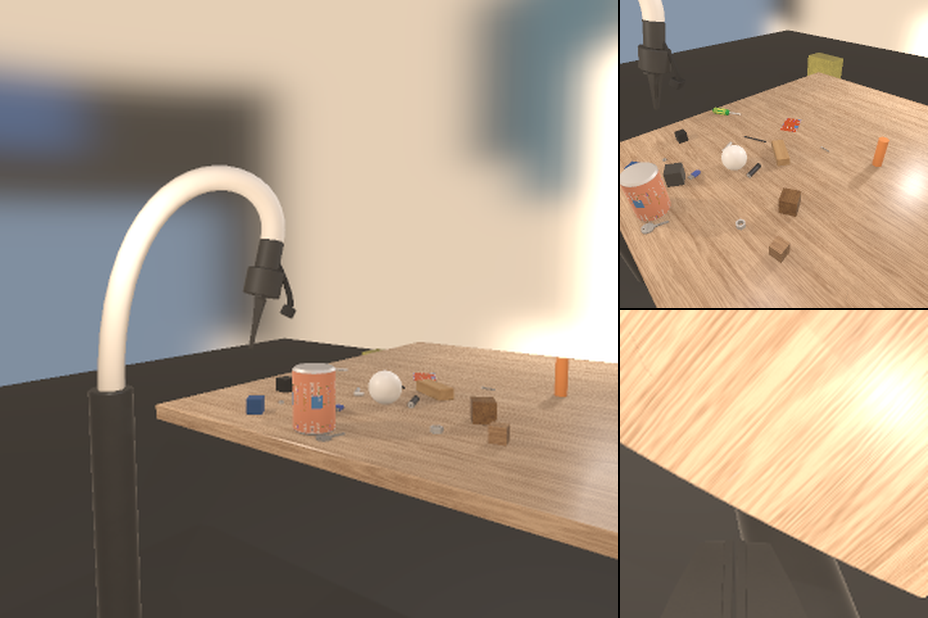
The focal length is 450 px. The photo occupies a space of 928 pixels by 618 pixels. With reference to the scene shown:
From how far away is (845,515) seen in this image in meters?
0.232

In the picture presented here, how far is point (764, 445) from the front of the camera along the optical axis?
0.195 metres

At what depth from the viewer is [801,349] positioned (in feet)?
0.563

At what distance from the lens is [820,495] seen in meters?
0.219

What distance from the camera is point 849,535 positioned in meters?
0.242

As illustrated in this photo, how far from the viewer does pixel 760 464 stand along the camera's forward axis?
0.656 feet
